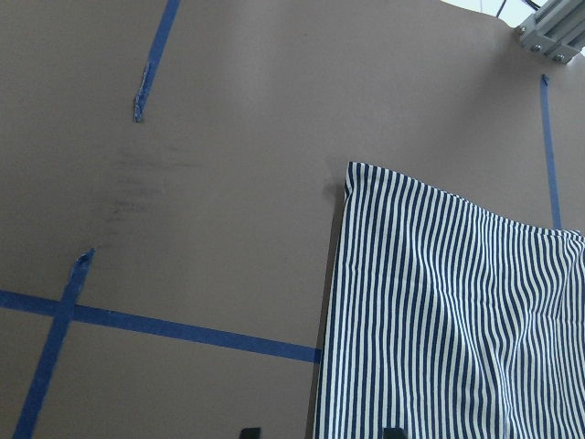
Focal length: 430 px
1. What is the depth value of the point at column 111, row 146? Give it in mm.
313
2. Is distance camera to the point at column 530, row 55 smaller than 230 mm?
nope
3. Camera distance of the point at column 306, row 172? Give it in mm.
354
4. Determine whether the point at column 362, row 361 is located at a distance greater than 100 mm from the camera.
yep
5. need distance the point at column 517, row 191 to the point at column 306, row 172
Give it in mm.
218
